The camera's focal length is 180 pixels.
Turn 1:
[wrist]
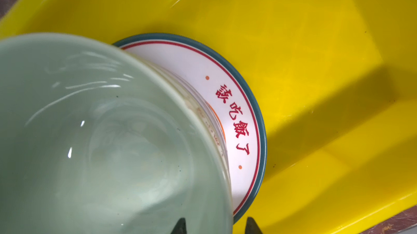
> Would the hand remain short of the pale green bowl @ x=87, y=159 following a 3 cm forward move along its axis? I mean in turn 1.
Yep
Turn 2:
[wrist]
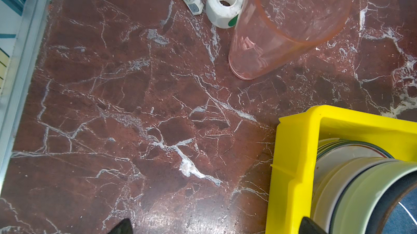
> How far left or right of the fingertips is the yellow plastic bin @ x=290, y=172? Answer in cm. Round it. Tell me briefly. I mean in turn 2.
Probably 9 cm right.
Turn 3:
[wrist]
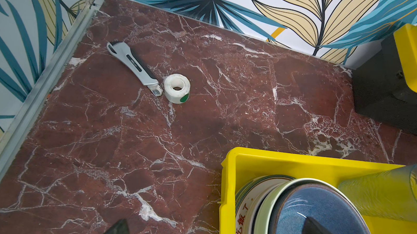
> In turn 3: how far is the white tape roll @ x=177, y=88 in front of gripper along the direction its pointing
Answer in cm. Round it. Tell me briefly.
Estimated 32 cm.
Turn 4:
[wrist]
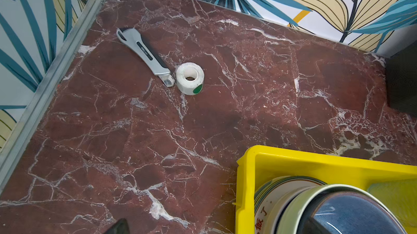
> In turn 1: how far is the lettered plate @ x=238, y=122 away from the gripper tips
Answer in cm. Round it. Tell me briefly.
Something like 10 cm.
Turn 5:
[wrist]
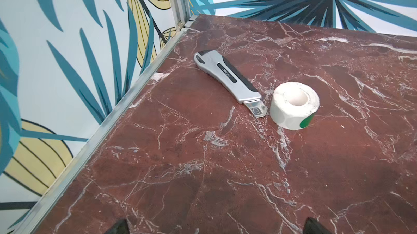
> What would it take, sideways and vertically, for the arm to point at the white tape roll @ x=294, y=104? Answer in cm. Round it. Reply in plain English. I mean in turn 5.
10 cm right and 1 cm up to line up with the white tape roll @ x=294, y=104.
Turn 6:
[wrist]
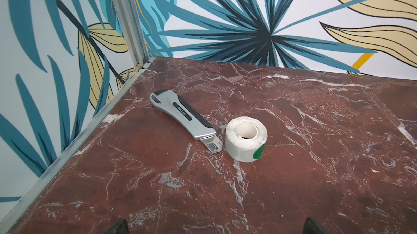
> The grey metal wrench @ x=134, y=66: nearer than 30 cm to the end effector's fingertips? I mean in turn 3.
Nope
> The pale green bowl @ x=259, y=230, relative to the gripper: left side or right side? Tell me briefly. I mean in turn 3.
Right!
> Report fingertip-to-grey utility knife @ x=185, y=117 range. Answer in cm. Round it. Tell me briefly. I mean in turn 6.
19 cm, roughly.
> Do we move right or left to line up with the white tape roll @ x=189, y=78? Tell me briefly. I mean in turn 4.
Left for the white tape roll @ x=189, y=78.
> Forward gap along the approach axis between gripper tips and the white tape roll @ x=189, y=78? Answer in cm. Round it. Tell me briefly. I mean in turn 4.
Approximately 30 cm.
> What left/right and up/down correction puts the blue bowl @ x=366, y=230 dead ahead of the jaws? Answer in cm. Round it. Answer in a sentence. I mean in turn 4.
It needs 19 cm right and 11 cm down.
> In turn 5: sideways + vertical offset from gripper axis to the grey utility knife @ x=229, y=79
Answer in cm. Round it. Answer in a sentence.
Shift 2 cm right and 3 cm up.
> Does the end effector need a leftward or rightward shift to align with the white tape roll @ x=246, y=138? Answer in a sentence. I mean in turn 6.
That's right.
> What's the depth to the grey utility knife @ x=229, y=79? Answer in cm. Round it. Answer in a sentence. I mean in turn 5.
The depth is 26 cm.
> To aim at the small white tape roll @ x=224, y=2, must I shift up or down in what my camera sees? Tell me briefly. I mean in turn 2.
Up, in the image.
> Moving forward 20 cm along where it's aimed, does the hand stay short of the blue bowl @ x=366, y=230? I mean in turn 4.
Nope
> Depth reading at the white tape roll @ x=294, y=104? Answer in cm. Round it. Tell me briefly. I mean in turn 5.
Maybe 22 cm.
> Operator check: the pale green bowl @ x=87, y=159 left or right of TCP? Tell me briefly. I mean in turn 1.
Going by the photo, left.
